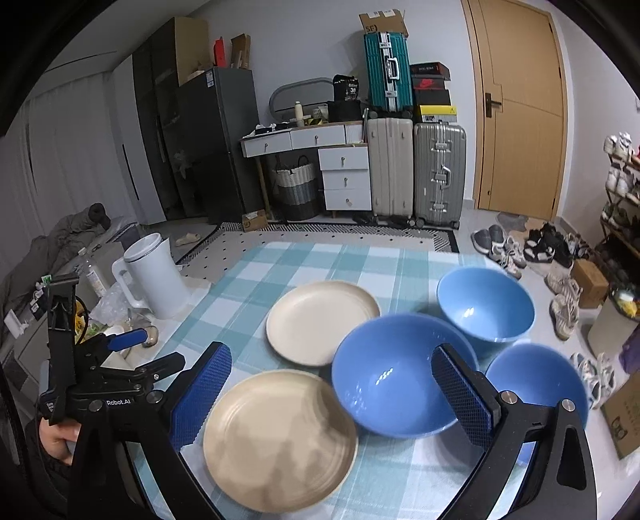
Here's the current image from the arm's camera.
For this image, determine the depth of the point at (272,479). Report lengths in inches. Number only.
8.0
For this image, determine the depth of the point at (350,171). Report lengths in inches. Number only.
60.5
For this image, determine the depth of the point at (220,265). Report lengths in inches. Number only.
57.7
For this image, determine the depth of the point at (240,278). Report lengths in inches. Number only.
22.0
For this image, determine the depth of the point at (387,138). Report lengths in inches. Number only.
51.9
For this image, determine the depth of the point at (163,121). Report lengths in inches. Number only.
59.4
